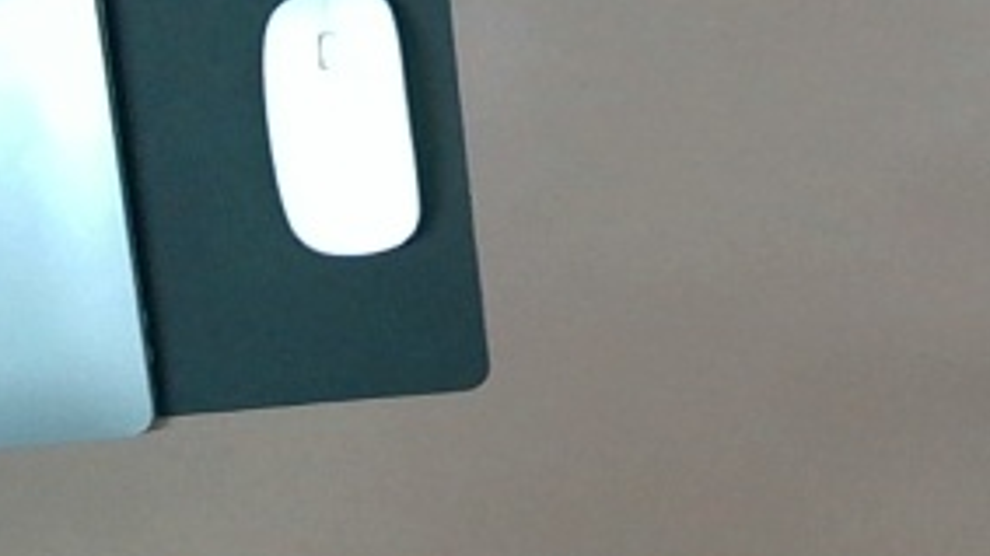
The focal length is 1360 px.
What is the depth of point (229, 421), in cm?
59.2
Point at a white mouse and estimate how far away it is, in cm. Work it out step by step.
Position in the image: (337, 92)
Edge pixels: (271, 129), (407, 113)
Apparent size = √((407 − 271)² + (129 − 113)²) = 137 px
True size ≈ 5.8 cm
Distance = focal length × true size ÷ apparent size = 1360 × 5.8 ÷ 137 = 57.6 cm
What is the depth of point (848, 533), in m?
0.594
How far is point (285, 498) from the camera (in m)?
0.595
